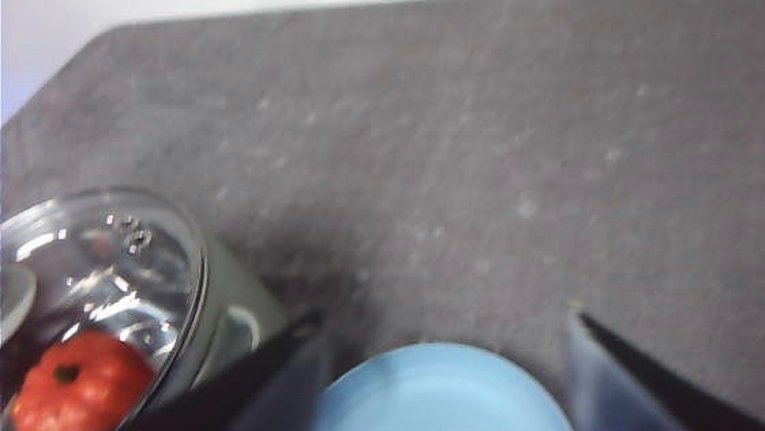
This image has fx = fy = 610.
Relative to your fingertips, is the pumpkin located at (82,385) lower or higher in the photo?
In the photo, the pumpkin located at (82,385) appears lower than the fingertips.
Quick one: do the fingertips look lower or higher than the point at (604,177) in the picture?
In the picture, the fingertips appear lower than the point at (604,177).
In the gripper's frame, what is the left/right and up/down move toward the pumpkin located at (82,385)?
Aligning the claw with the pumpkin located at (82,385) in gripper coordinates takes 21.8 cm left and 16.1 cm down.
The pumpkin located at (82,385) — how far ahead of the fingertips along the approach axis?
19.1 cm from the fingertips.
